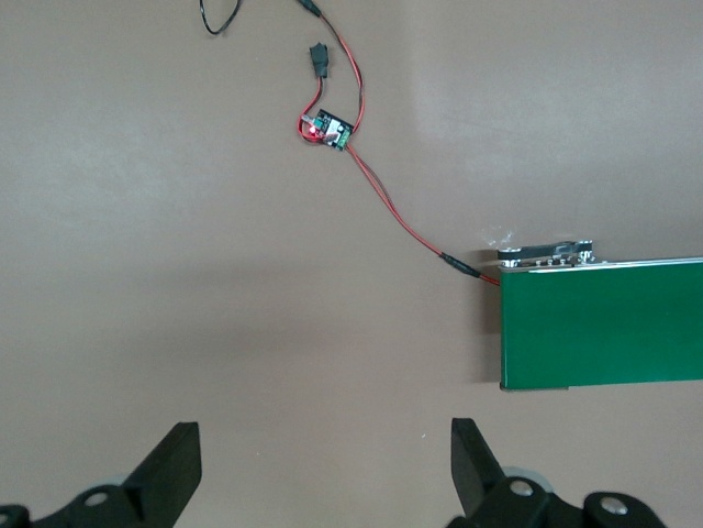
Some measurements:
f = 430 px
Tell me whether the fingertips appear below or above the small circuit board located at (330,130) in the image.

below

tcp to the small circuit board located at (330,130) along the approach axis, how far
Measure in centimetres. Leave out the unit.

39.4

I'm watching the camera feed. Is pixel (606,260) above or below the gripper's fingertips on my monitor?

above

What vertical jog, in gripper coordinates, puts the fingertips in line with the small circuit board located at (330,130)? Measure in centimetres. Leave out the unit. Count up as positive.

20.4

